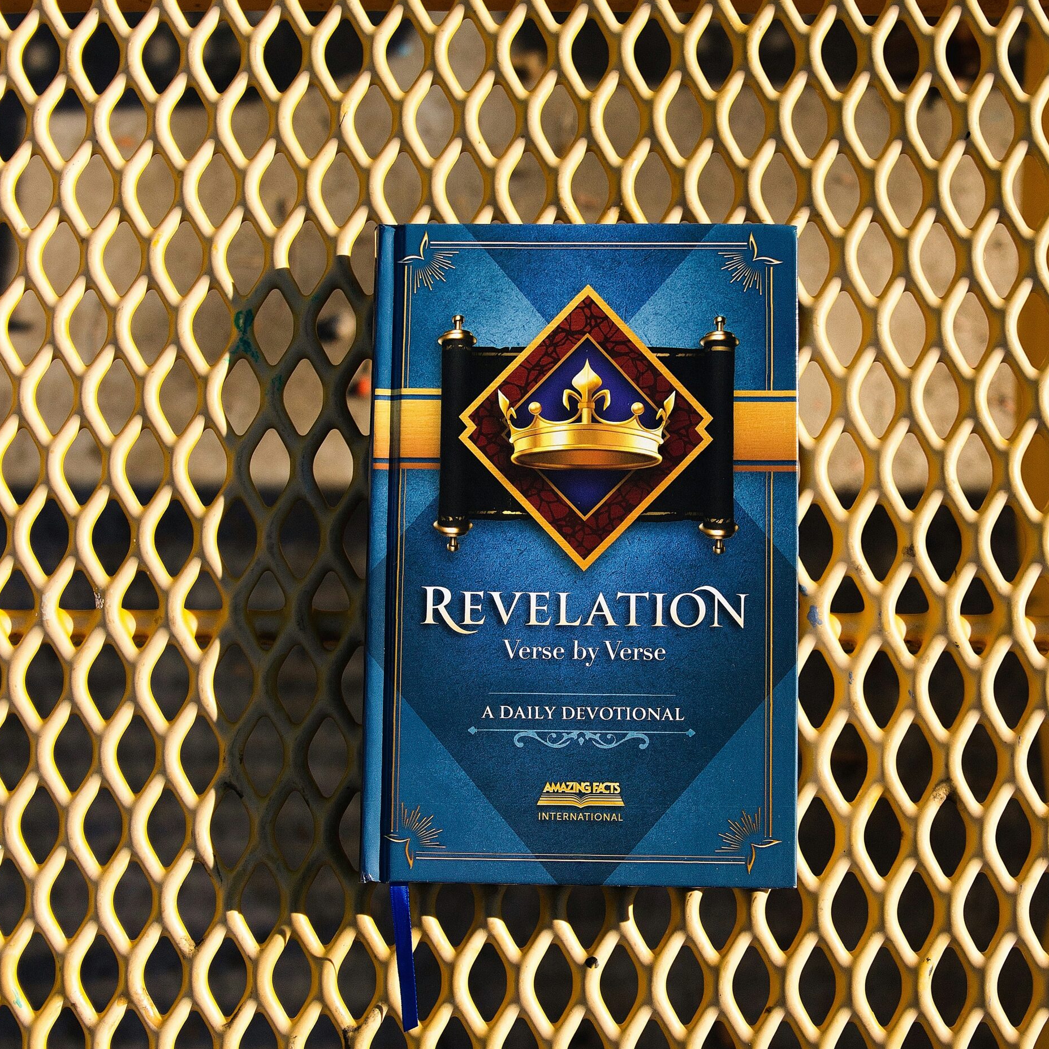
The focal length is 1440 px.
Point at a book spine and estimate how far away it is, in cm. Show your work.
Pixel: (377, 555)
Edges: (366, 879), (389, 225)
Apparent size = sqrt((389 - 366)^2 + (879 - 225)^2) = 654 px
Actual size ≈ 21.6 cm
Distance from the camera = focal length * actual size / apparent size = 1440 * 21.6 / 654 = 47.6 cm
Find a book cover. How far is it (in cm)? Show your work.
Pixel: (583, 555)
Edges: (577, 879), (588, 231)
Apparent size = sqrt((588 - 577)^2 + (879 - 231)^2) = 648 px
Actual size ≈ 21.3 cm
Distance from the camera = focal length * actual size / apparent size = 1440 * 21.3 / 648 = 47.3 cm
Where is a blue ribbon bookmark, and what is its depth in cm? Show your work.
Pixel: (403, 954)
Edges: (397, 882), (409, 1031)
Apparent size = sqrt((409 - 397)^2 + (1031 - 882)^2) = 149 px
Actual size ≈ 4.9 cm
Distance from the camera = focal length * actual size / apparent size = 1440 * 4.9 / 149 = 47.4 cm
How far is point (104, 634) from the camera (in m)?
0.494
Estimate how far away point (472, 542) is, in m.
0.473
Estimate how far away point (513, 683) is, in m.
0.471
